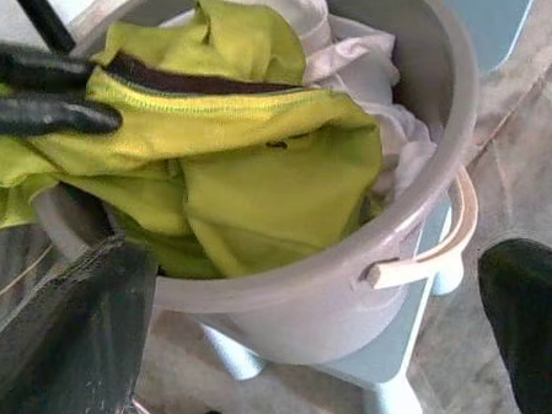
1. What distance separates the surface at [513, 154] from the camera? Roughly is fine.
946 millimeters
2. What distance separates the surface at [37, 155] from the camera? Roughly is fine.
324 millimeters
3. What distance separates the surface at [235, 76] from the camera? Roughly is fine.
334 millimeters
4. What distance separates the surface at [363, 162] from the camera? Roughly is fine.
333 millimeters
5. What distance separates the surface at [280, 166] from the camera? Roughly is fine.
331 millimeters
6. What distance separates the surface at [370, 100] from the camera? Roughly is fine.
414 millimeters
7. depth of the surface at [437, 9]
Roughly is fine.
344 millimeters
